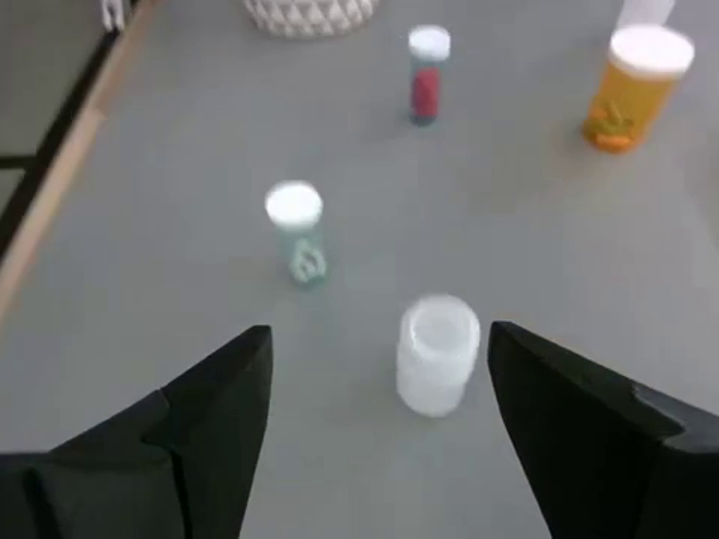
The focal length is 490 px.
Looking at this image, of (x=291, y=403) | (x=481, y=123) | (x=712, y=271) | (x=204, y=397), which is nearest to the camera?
(x=204, y=397)

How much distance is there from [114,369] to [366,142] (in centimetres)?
21.2

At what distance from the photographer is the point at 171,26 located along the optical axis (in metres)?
0.44

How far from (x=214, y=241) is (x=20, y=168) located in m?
0.18

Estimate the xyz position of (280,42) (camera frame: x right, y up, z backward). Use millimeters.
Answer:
(-68, 195, -413)

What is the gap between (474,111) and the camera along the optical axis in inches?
13.76

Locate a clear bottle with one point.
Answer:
(298, 232)

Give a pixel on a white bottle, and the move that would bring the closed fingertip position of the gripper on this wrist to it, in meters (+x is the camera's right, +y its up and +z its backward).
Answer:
(438, 355), offset (0.022, -0.014, -0.075)

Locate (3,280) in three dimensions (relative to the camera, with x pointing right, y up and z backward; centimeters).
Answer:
(-21.1, -0.7, -27.9)

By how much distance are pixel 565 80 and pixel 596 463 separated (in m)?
0.36

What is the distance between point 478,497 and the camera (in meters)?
0.21

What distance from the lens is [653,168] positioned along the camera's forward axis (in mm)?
312

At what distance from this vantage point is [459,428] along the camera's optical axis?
0.23 meters

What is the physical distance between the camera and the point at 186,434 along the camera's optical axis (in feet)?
0.20

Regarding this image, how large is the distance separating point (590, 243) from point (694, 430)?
0.784 feet

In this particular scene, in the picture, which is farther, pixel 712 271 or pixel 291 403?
pixel 712 271

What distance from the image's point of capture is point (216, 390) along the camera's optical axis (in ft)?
0.24

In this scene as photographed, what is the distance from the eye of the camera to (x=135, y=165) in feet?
1.10

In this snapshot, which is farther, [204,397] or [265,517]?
[265,517]
